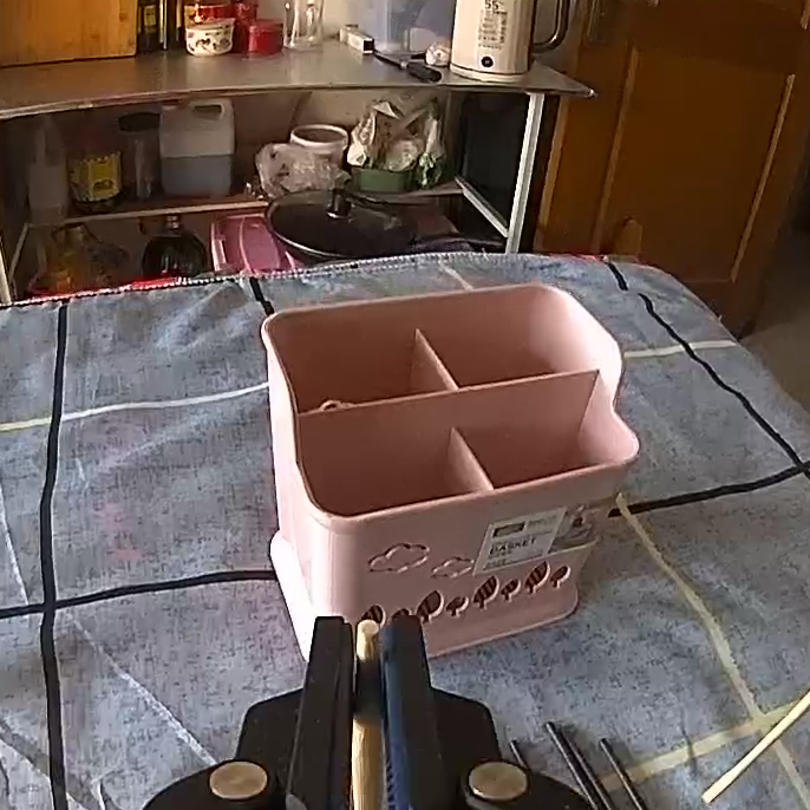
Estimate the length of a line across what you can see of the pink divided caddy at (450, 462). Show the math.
True size: about 16.8 cm
Edges: (433, 294), (469, 644)
Size in the image = sqrt((469 - 433)^2 + (644 - 294)^2) = 352 px
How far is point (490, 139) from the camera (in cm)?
149.0
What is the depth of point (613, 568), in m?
0.39
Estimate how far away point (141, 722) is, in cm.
29.9
